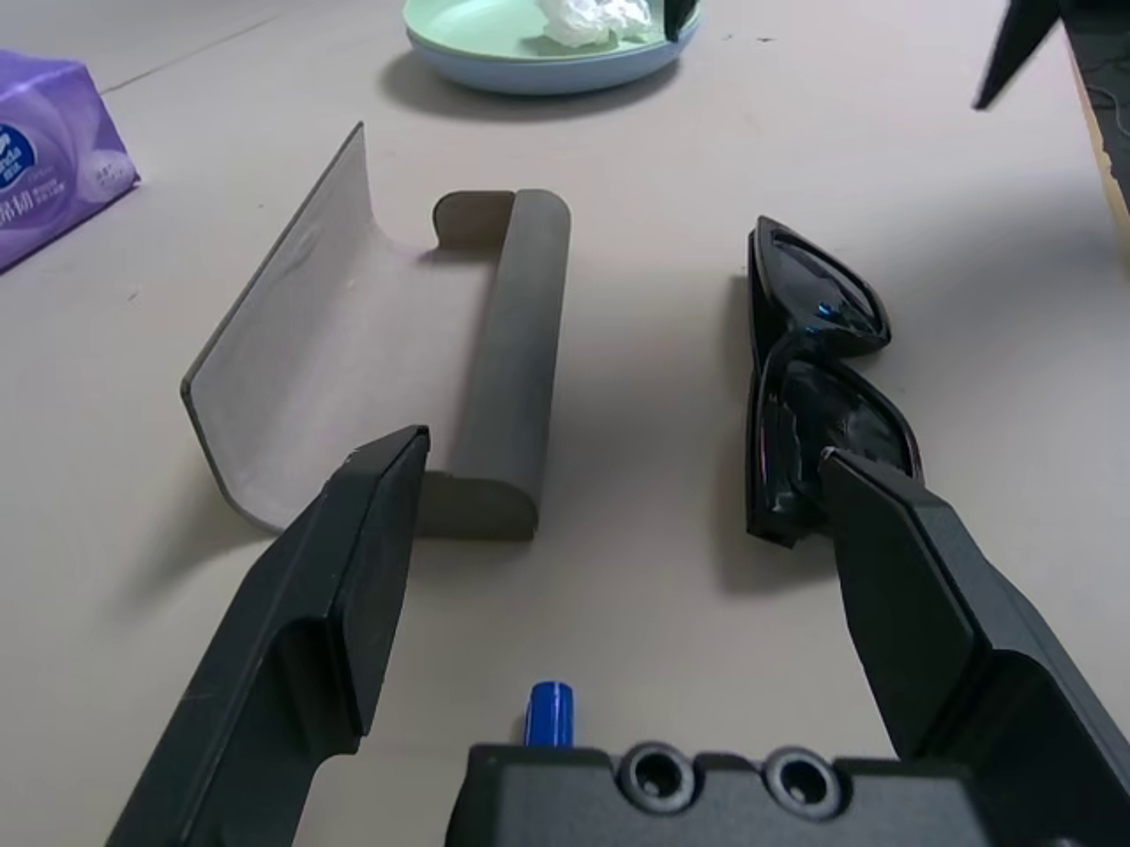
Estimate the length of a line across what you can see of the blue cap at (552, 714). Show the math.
Physical size ≈ 1.0 cm
Edges: (527, 714), (572, 714)
Apparent size = 572 − 527 = 45 px
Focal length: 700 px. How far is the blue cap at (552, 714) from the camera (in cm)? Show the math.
Distance from the camera = focal length × physical size ÷ apparent size = 700 × 1.0 ÷ 45 = 15.6 cm
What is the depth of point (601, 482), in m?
0.211
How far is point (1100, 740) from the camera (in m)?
0.067
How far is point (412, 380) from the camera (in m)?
0.246
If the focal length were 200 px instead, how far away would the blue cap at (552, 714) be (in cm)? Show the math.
Distance from the camera = focal length × physical size ÷ apparent size = 200 × 1.0 ÷ 45 = 4.4 cm
